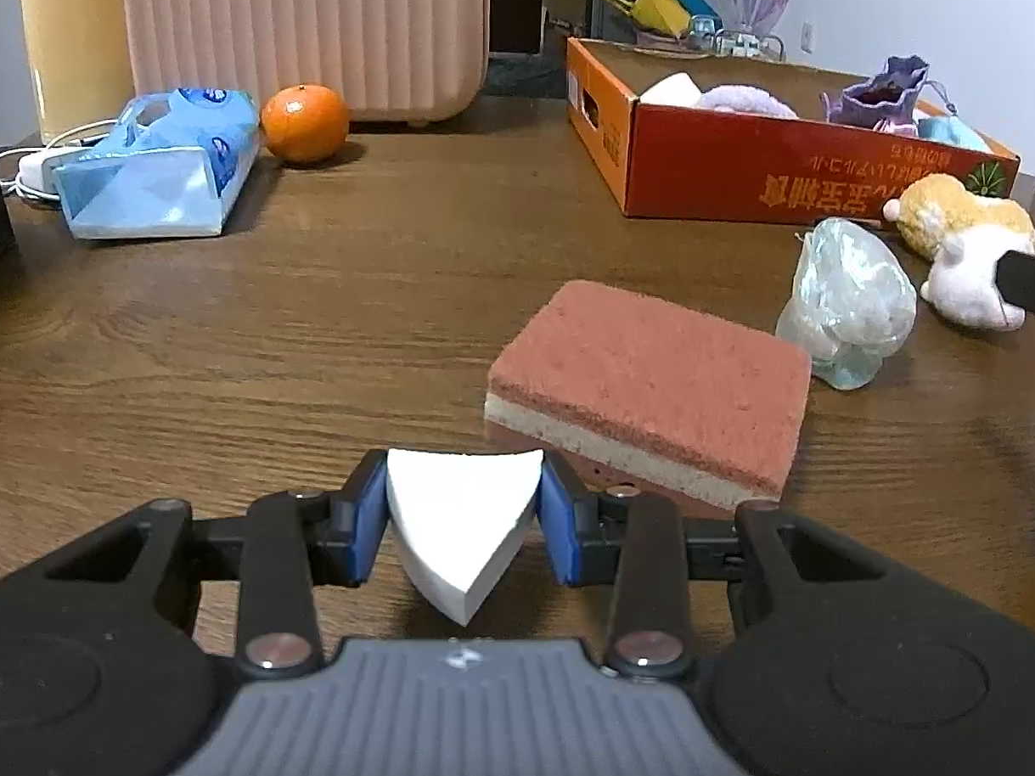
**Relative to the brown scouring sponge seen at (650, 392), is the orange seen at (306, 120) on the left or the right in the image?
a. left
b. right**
a

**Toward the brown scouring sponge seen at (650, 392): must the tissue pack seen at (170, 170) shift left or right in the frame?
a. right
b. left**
a

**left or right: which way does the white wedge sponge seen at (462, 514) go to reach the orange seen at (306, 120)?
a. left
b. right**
a

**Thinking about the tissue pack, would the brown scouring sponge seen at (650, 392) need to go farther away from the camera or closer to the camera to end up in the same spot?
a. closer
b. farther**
b

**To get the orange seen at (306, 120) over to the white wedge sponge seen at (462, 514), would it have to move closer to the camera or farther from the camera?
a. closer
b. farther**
a

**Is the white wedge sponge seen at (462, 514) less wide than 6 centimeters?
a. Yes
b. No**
a

